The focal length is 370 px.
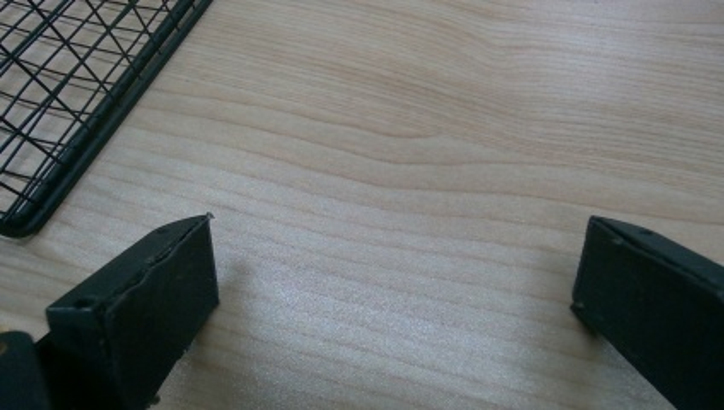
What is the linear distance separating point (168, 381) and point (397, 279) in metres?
0.060

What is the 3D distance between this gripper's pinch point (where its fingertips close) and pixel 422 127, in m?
0.034

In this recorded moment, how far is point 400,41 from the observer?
5.44 inches

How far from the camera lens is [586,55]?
5.30 inches

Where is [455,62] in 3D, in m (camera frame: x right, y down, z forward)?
(0.034, -0.051, 0.133)

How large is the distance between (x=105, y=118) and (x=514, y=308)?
0.449ft

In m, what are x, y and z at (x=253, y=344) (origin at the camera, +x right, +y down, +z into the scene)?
(-0.026, 0.034, 0.090)

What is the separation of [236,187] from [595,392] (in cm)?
10.7

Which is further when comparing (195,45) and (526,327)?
(195,45)

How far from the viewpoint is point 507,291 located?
0.315 feet

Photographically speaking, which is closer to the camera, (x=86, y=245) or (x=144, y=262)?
(x=144, y=262)

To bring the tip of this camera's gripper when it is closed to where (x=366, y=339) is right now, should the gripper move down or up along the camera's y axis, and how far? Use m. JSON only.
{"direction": "down", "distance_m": 0.026}

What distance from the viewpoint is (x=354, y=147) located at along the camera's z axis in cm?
11.7

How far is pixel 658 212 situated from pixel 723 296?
0.063 meters

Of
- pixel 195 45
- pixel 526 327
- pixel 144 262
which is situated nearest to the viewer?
pixel 144 262

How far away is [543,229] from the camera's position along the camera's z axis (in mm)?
104

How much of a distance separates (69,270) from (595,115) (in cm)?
16.5

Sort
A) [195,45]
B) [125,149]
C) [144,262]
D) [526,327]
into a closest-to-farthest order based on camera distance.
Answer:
[144,262] → [526,327] → [125,149] → [195,45]

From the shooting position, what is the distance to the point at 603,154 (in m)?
0.115

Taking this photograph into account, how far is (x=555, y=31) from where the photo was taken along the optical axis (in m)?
0.141

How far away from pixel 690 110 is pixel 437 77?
0.084 metres

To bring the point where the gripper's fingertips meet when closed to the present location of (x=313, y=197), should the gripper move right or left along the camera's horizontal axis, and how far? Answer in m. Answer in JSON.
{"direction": "left", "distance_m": 0.023}

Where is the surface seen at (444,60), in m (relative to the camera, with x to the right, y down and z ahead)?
(0.030, -0.052, 0.134)

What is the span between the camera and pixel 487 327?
92 mm

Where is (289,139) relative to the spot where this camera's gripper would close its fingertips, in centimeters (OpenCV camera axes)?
(-3.2, -2.7, 0.6)

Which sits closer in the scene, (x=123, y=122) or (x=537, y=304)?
(x=537, y=304)

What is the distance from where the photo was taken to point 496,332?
0.091 m
